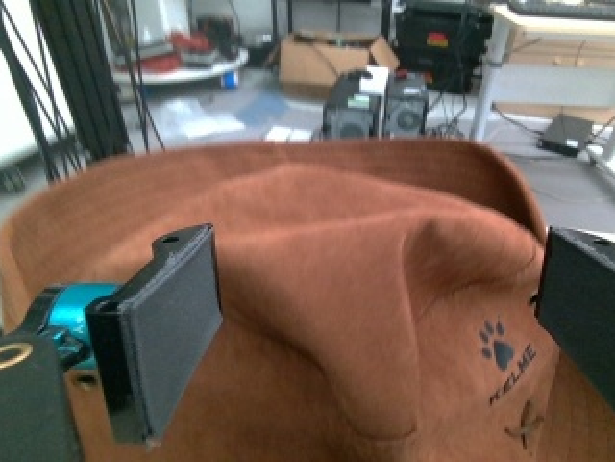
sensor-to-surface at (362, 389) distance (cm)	10
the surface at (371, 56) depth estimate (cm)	217
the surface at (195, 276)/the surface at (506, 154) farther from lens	surface at (506, 154)
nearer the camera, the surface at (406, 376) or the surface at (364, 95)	surface at (406, 376)
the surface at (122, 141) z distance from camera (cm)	109
